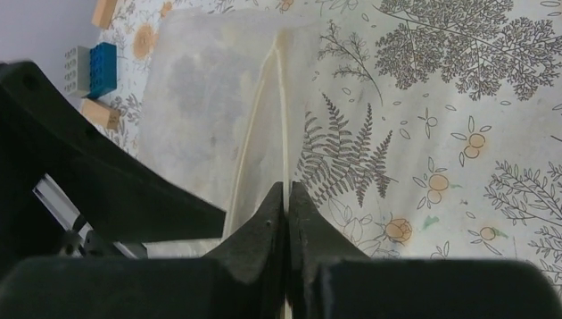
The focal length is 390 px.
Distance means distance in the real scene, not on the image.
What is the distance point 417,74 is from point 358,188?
3.69 inches

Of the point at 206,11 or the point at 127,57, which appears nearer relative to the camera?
the point at 206,11

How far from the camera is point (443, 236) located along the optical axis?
25.4cm

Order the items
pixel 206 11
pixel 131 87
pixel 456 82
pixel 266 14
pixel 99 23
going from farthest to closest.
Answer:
pixel 99 23 → pixel 131 87 → pixel 206 11 → pixel 266 14 → pixel 456 82

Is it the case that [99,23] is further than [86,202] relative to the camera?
Yes

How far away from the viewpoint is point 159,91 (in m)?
0.457

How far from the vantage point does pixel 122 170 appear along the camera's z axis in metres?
0.174

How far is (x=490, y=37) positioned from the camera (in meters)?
0.241

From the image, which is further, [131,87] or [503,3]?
[131,87]

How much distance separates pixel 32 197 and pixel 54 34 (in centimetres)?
51.6

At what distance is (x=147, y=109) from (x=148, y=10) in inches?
5.14

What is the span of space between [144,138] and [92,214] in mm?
294

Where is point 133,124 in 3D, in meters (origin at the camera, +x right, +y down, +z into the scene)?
(-0.186, -0.044, 0.490)

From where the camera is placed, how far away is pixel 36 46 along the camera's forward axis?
0.582m

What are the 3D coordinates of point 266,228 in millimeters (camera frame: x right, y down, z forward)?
(-4, 17, 96)

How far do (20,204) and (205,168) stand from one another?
0.238 metres

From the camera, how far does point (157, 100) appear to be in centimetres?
45.9

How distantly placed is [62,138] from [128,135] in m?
0.349

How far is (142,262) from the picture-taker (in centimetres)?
3.4

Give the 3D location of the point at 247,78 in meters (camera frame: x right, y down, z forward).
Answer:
(-0.032, -0.079, 0.371)

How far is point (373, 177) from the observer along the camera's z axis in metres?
0.287

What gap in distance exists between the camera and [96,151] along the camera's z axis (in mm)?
172

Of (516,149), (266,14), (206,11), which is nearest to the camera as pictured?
(516,149)
